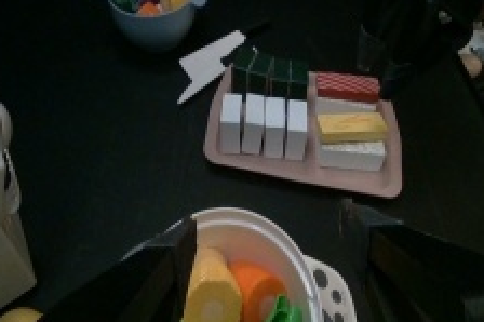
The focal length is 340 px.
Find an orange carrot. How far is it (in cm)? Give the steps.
Pixel: (260, 288)
Edges: (244, 298), (283, 288)
Size in pixels = sqrt((283 - 244)^2 + (298 - 288)^2) = 40 px
True size ≈ 2.9 cm
Depth = focal length * true size / size in pixels = 340 * 2.9 / 40 = 24.6 cm
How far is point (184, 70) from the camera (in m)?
0.473
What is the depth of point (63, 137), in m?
0.392
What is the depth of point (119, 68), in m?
0.471
